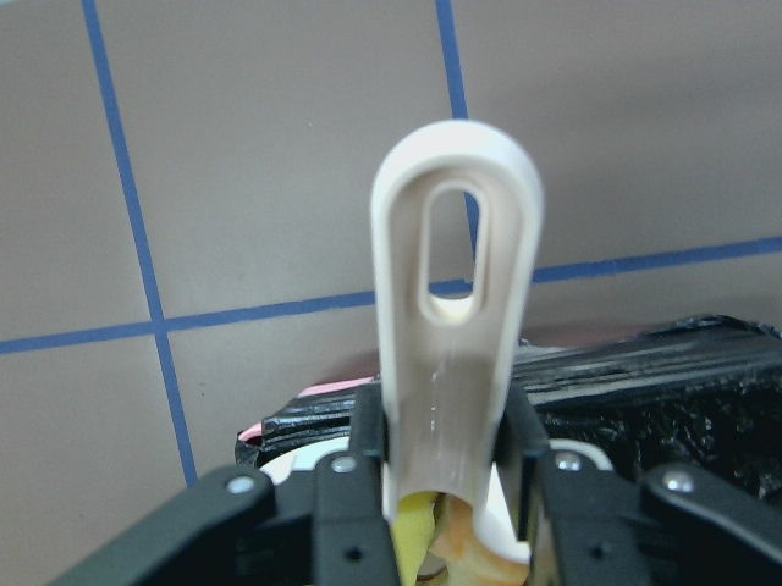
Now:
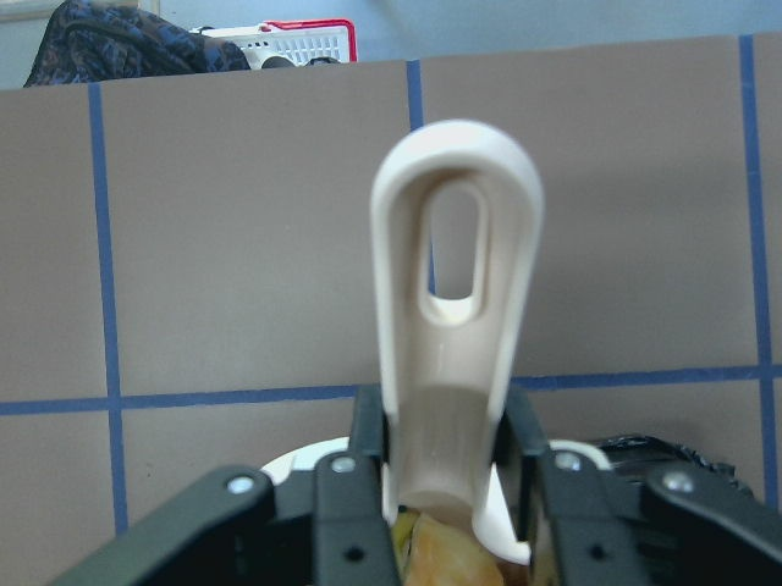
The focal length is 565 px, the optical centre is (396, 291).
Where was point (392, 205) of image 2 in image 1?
moved
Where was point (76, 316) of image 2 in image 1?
[107, 242]
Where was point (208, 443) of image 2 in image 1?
[257, 359]
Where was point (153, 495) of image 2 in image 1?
[210, 413]
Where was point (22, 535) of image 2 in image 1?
[91, 460]
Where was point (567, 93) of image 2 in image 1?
out of view
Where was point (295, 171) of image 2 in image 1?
[312, 61]
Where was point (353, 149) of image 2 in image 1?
[374, 28]
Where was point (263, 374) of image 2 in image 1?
[304, 284]
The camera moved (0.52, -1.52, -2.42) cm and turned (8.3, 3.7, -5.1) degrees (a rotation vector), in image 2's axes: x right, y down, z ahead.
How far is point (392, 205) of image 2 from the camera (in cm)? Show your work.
Same point in image 1: it moved, so can't triangulate
Depth by eye ≈ 10.9 cm
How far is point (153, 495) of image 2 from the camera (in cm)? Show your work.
Same point in image 1: (210, 413)
Lens distortion: small
With the camera's turn undone = (210, 413) rotated by (-8.3, -3.7, 5.1) degrees = (145, 486)
Disparity in y = 486 - 495 = -9 px, too small to triangulate
Depth by eye ≈ 40.2 cm
